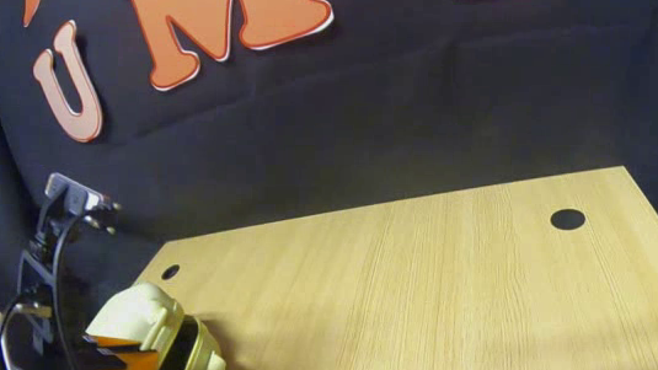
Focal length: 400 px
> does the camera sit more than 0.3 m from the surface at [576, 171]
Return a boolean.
True
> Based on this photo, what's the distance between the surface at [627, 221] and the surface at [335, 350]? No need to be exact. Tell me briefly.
About 0.47 m, straight-line.
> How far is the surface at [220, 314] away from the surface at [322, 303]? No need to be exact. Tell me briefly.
My estimate is 0.22 m.
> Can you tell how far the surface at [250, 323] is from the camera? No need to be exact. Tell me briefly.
About 0.61 m from the camera.
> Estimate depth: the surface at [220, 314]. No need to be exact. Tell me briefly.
Roughly 0.67 m.
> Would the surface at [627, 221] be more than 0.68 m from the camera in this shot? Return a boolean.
False
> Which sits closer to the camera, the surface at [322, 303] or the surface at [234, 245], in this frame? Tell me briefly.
The surface at [322, 303].
